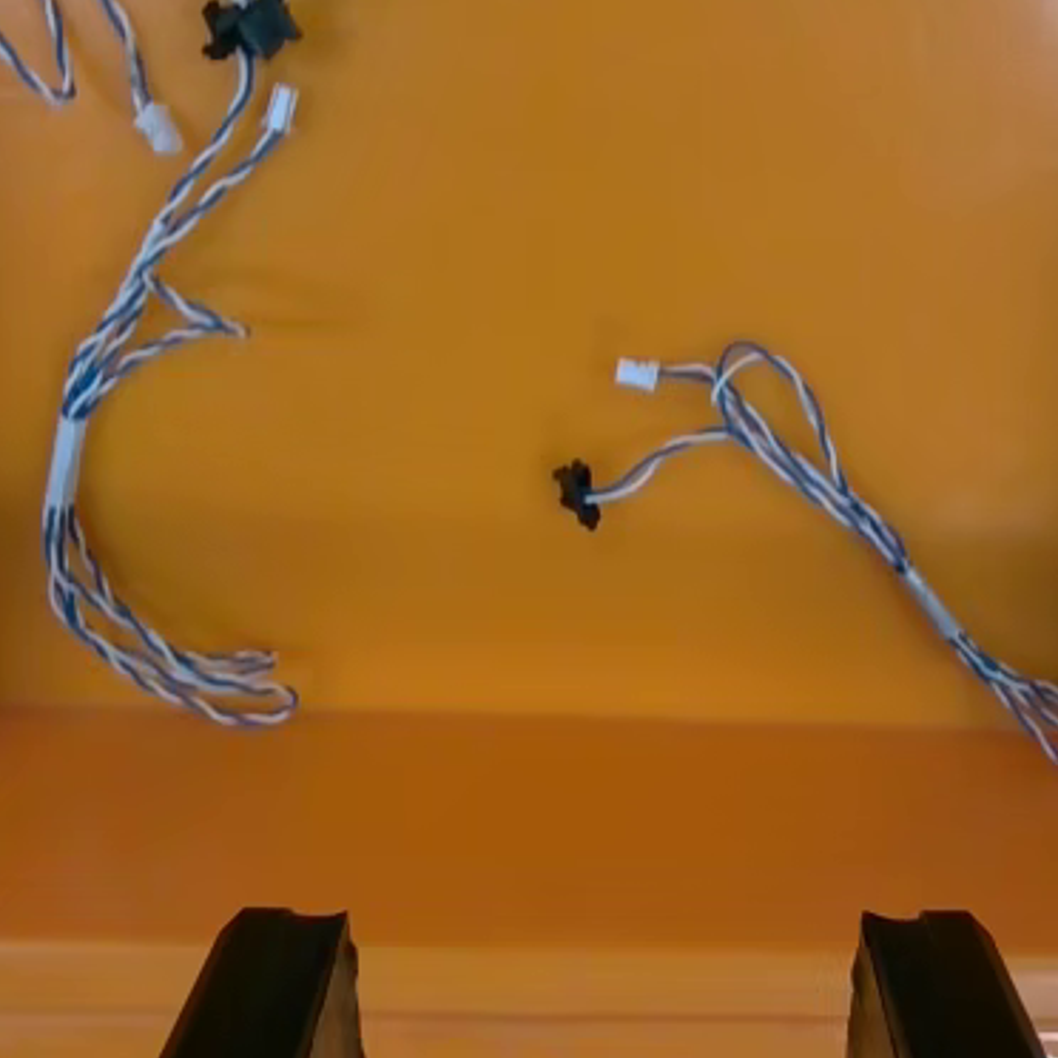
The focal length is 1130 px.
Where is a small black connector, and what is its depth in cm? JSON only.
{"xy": [263, 24], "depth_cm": 19.9}
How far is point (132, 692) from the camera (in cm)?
25.0
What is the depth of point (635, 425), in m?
0.235
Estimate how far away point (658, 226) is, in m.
0.222
